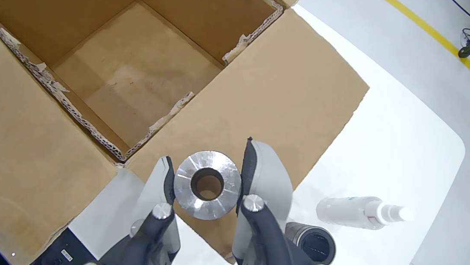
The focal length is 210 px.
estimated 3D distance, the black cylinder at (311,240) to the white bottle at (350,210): 61 millimetres
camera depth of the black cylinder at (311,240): 249 millimetres
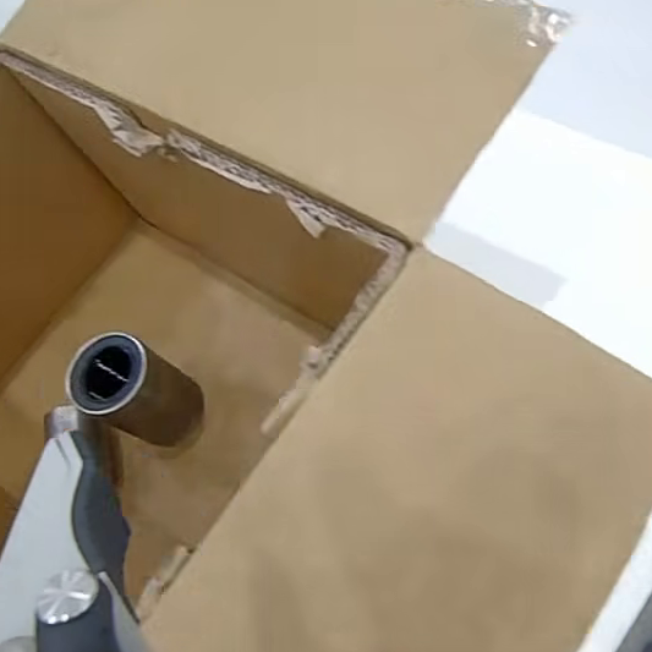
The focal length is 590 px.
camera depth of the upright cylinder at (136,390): 323 millimetres
